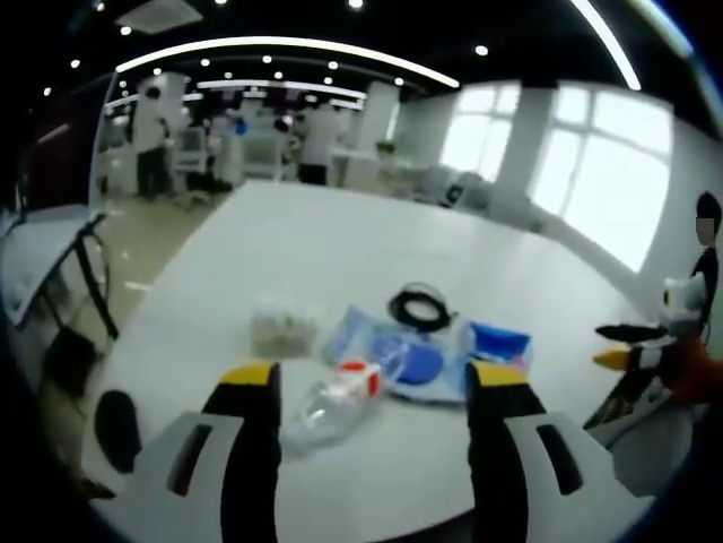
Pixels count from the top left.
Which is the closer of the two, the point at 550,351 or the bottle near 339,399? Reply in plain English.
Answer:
From the camera's viewpoint, the closer of the point at 550,351 and the bottle near 339,399 is the bottle near 339,399.
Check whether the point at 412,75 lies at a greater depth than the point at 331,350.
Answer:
yes
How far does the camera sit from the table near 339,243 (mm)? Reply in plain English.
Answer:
From where the picture was taken, the table near 339,243 is about 601 mm away.
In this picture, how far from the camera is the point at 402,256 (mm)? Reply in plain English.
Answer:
From the viewpoint of this photo, the point at 402,256 is 625 mm away.
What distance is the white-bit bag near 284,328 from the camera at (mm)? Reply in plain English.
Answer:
The white-bit bag near 284,328 sits 270 mm from the camera.
